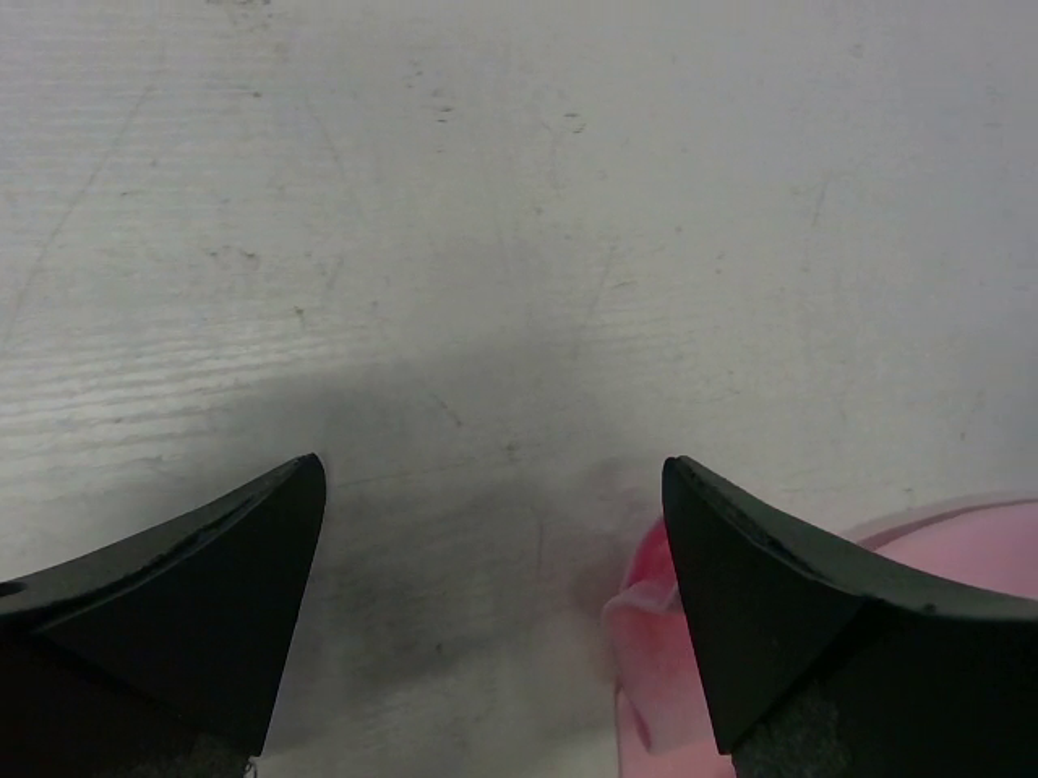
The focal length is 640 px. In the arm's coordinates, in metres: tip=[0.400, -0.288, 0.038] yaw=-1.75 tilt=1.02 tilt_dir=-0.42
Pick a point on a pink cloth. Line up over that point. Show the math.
Pink cloth: at (978, 543)
Where the gripper would land: (471, 467)
Error right in the picture ≈ 0.183 m
Error up in the picture ≈ -0.028 m
Picture right, in the arm's axes = (cos(yaw), sin(yaw)) = (cos(-1.75), sin(-1.75)) = (-0.178, -0.984)
Picture up, in the arm's axes = (-sin(yaw), cos(yaw)) = (0.984, -0.178)
Move = error right × picture right + error up × picture up = 0.183 × (-0.178, -0.984) + (-0.028) × (0.984, -0.178) = (-0.060, -0.175) m
Target = tip + move = (0.400, -0.288) + (-0.060, -0.175) = (0.340, -0.463) m
Length of the move = √((-0.060)² + (-0.175)²) = 0.185 m
Lined up before moving (within 0.02 m)? 0.185 ≥ 0.02, so no
